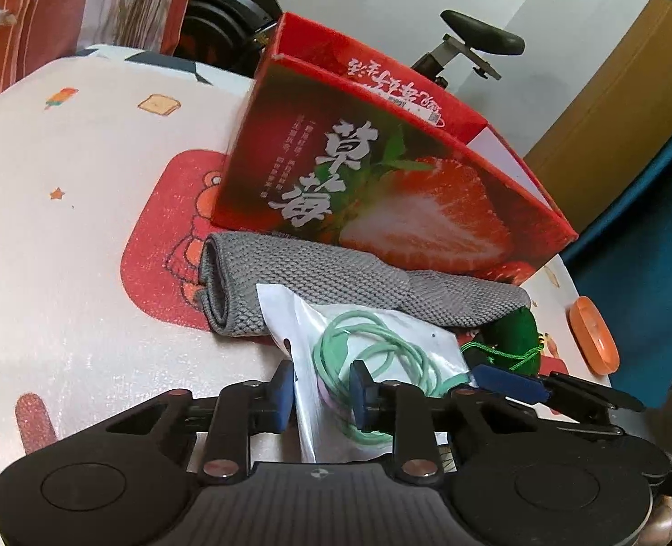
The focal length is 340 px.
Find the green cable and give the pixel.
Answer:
(372, 350)

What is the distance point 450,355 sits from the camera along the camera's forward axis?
0.21 metres

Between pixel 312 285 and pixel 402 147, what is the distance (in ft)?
0.33

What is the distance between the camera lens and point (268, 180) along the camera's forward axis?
0.20 m

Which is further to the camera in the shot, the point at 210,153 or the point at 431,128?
the point at 210,153

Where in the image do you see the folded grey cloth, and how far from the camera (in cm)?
(327,278), 21.5 cm

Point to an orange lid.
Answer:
(594, 337)

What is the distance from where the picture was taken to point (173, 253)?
0.20m

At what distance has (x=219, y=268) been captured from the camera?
182 millimetres

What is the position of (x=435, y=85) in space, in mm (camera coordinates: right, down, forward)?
(125, -233, 360)

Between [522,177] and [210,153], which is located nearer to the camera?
[210,153]

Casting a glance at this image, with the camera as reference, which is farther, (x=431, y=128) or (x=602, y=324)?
(x=602, y=324)

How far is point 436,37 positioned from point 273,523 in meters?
1.28

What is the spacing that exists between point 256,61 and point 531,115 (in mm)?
738

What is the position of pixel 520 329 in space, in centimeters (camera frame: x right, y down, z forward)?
(16.2, 4.7, 26.1)

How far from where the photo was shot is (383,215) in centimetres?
23.2

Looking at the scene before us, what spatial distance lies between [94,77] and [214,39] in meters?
0.56

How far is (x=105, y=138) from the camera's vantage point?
0.22m

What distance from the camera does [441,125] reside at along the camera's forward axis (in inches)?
15.80

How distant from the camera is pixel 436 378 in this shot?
7.47 inches
